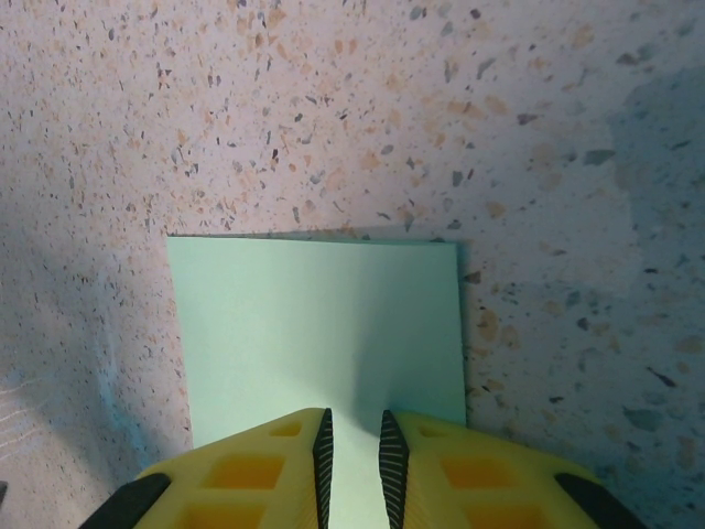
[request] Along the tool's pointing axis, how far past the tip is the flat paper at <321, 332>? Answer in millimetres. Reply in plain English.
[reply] The flat paper at <321, 332> lies ahead of the gripper tips, along the gripper axis, by 15 millimetres.
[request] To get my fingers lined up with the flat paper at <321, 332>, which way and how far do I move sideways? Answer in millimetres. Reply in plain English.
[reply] I need to move sideways to line up with the flat paper at <321, 332>, and the move is 9 millimetres to the left.
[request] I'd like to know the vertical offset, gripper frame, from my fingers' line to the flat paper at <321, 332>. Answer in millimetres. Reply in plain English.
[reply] The vertical component of the flat paper at <321, 332>'s offset from the gripper axis, in the wrist image, is 15 millimetres up.
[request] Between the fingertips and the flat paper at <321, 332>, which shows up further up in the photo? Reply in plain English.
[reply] In the photo, the flat paper at <321, 332> appears further up.
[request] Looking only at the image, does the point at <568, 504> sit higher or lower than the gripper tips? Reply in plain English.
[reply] The point at <568, 504> is lower in the image.
